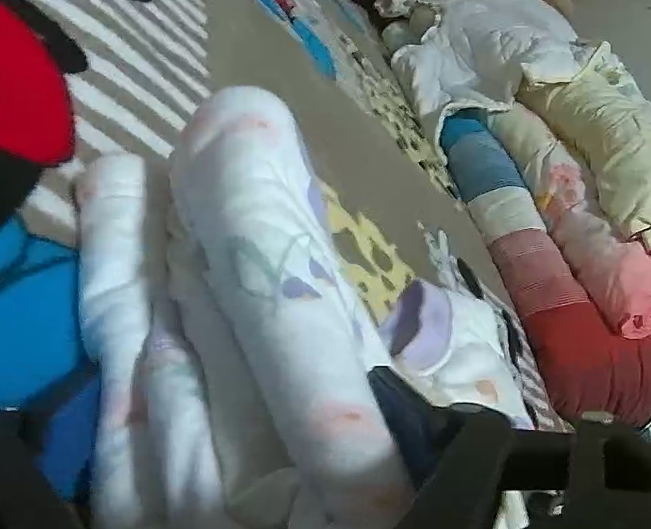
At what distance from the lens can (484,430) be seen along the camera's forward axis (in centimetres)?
9.2

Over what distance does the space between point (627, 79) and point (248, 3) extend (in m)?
0.919

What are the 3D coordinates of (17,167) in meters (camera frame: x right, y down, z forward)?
(-0.090, -0.028, 0.156)

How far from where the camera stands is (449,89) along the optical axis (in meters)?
1.048

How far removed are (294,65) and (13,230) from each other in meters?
0.401

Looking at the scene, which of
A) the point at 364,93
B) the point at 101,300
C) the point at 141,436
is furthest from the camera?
the point at 364,93

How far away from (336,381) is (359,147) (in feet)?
1.491

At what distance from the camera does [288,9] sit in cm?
63.0

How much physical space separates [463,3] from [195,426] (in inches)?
51.14

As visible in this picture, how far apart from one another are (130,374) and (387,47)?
1.293 meters

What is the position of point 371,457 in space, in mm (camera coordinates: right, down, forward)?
(9, 34, 102)

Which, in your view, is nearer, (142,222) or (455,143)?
(142,222)

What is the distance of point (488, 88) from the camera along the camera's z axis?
1.029 metres

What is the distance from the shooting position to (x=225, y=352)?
0.133 m

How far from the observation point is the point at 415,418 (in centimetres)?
10.4

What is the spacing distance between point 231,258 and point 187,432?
0.129 feet

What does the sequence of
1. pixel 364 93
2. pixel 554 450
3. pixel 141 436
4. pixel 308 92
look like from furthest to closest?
pixel 364 93 → pixel 308 92 → pixel 141 436 → pixel 554 450

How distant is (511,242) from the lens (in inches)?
33.99

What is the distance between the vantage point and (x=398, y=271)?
43.9 centimetres

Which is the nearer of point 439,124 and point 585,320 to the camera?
point 585,320

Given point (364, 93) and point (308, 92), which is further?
point (364, 93)

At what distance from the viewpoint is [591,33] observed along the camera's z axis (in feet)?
5.594

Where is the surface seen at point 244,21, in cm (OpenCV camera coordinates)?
(-6.2, -19.9, 45.5)
